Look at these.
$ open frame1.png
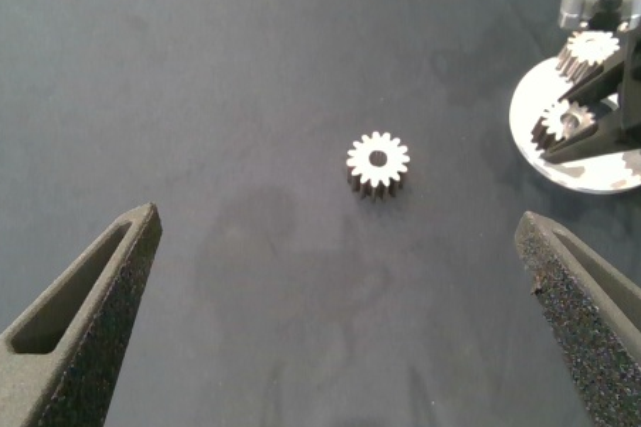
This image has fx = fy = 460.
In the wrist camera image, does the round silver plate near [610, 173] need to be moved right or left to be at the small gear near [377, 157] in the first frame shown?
left

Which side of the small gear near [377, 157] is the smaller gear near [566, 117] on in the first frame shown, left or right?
right

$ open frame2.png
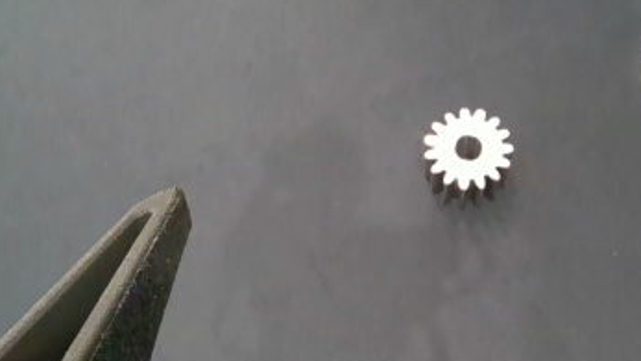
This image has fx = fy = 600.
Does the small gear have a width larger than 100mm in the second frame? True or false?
false

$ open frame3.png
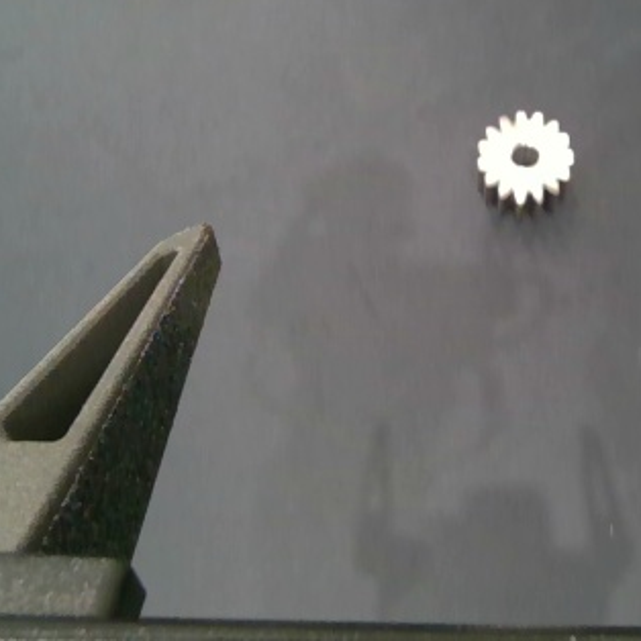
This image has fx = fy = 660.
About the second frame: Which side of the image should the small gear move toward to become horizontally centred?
left

